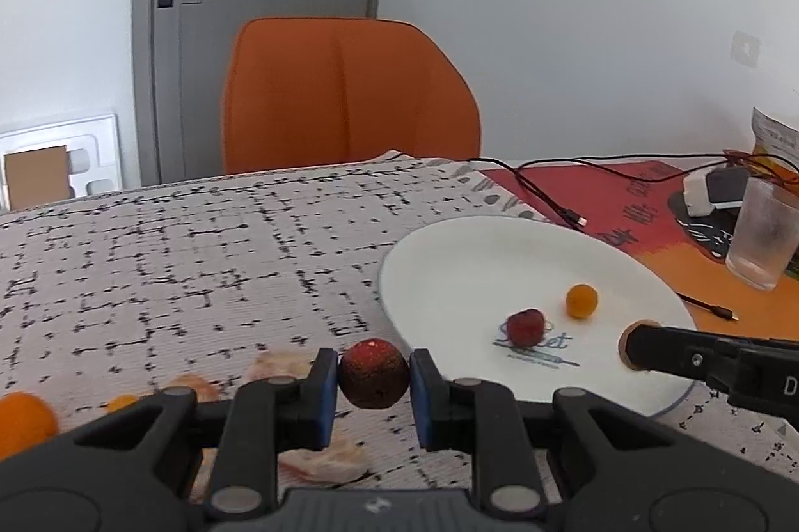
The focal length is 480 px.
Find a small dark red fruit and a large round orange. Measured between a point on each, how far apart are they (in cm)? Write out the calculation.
Small dark red fruit: at (372, 369), depth ~ 13.8 cm
Large round orange: at (20, 422), depth ~ 15.3 cm
Gap in the image plane ~ 15.9 cm
Depth gap = 15.3 - 13.8 = 1.5 cm
Distance = sqrt(gap in the image plane**2 + depth gap**2) = sqrt(15.9**2 + 1.5**2) = 16.0 cm
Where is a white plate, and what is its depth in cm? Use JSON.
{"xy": [450, 283], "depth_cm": 31.5}
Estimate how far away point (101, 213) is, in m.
0.386
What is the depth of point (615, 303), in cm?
30.6
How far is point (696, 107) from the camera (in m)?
0.691
